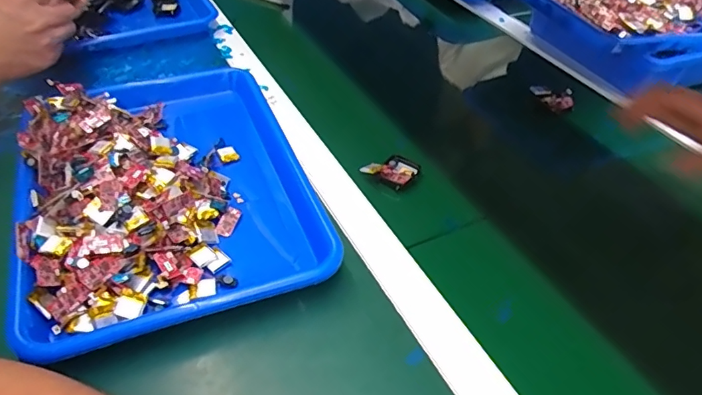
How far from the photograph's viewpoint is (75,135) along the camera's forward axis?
48.5 cm

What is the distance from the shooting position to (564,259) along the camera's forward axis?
0.769 metres

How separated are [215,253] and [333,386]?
0.474 ft

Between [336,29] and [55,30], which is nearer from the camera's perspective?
[55,30]

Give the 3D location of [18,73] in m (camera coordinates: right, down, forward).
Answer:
(-0.346, -0.129, 0.518)

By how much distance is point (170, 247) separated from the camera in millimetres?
418

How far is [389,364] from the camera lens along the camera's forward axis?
0.378 meters

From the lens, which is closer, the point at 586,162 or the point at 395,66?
the point at 586,162

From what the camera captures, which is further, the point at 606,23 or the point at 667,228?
the point at 667,228

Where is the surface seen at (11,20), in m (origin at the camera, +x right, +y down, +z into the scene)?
(-0.321, -0.168, 0.471)

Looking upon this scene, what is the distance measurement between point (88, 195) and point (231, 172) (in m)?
0.136

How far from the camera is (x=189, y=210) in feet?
1.425

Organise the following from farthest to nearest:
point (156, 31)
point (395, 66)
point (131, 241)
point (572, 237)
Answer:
point (395, 66)
point (572, 237)
point (156, 31)
point (131, 241)

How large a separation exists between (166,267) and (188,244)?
1.07 inches

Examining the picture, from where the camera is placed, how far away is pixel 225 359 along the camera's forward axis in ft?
1.221

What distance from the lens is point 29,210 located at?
428mm

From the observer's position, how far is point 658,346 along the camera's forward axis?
2.431 feet

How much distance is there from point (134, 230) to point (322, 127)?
3.525 ft

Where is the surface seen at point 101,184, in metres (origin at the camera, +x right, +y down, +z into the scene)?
(-0.218, -0.011, 0.436)

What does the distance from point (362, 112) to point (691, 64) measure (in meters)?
0.971

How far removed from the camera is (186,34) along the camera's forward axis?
708 mm

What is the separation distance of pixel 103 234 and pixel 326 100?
3.550 ft

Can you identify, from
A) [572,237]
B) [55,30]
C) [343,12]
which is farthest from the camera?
[343,12]
